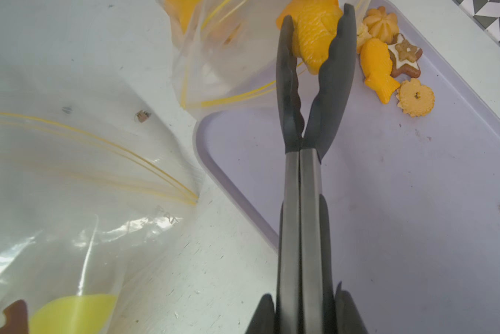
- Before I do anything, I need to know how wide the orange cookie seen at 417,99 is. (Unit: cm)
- Just about 4.2 centimetres.
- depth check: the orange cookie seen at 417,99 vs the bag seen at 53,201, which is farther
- The orange cookie is further.
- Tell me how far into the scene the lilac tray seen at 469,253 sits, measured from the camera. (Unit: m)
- Looks like 0.252 metres.
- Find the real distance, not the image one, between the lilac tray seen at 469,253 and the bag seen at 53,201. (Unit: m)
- Roughly 0.368 metres.
